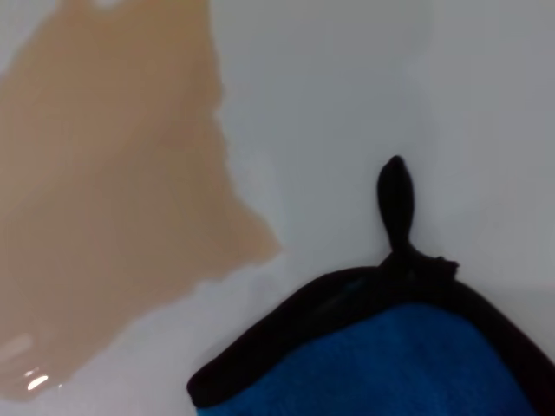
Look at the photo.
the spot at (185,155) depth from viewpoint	0.20 m
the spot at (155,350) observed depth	0.18 m
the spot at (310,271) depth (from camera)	0.19 m
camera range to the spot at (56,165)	0.19 m
